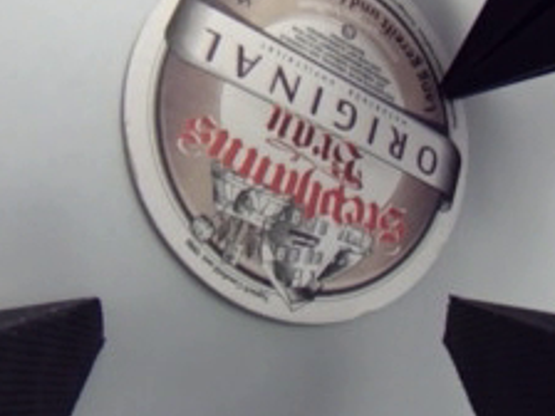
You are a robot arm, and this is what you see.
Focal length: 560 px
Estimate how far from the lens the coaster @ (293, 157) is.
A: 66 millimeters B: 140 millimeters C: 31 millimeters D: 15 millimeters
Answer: B: 140 millimeters
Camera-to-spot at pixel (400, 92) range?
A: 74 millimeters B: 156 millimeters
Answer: B: 156 millimeters
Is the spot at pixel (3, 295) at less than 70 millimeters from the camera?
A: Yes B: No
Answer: B: No
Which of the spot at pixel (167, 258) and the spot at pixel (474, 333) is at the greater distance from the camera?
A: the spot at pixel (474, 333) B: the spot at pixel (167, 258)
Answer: B: the spot at pixel (167, 258)
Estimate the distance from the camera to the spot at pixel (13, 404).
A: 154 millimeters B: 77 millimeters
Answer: B: 77 millimeters
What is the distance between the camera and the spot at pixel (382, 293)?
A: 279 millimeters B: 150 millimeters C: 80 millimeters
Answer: B: 150 millimeters
